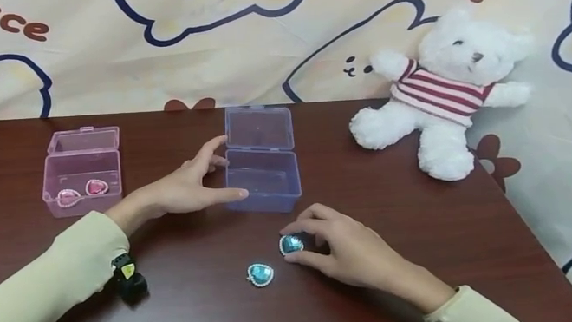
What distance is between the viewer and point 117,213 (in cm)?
41.2

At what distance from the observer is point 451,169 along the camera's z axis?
0.651 metres

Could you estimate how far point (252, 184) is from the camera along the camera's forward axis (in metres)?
0.604

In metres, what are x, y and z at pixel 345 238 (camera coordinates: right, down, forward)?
(0.064, 0.097, 0.488)

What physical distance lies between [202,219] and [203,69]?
255 mm

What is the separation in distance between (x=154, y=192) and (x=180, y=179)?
0.046 meters

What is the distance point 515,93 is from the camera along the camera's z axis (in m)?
0.696

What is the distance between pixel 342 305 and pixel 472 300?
134 mm

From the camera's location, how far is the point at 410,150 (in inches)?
27.78

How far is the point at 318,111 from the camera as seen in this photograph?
765mm

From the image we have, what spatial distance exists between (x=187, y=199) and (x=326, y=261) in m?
0.178

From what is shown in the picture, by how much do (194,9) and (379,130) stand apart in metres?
0.335

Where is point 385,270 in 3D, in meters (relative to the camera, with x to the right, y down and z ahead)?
(0.101, 0.127, 0.465)

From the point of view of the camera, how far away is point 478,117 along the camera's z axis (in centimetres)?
75.4

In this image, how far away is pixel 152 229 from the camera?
0.529 meters

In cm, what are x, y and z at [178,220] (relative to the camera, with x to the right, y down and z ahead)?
(-14.5, 9.0, 54.8)

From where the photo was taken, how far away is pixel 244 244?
1.769 feet

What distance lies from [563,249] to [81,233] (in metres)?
0.621
